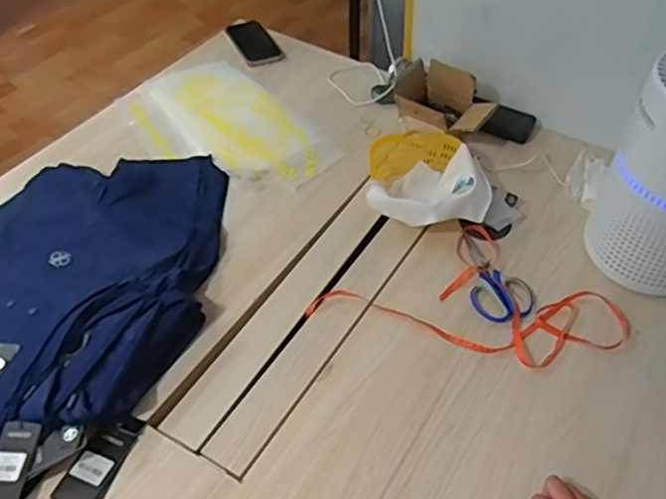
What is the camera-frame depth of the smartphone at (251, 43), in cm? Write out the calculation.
Opposite edges: (237, 21), (269, 64)
Actual size across the line of sight ~ 11.3 cm
Size in pixels = sqrt((269 - 237)**2 + (64 - 21)**2) = 54 px
Focal length ~ 600 px
Distance from the camera = focal length * actual size / size in pixels = 600 * 11.3 / 54 = 125.6 cm
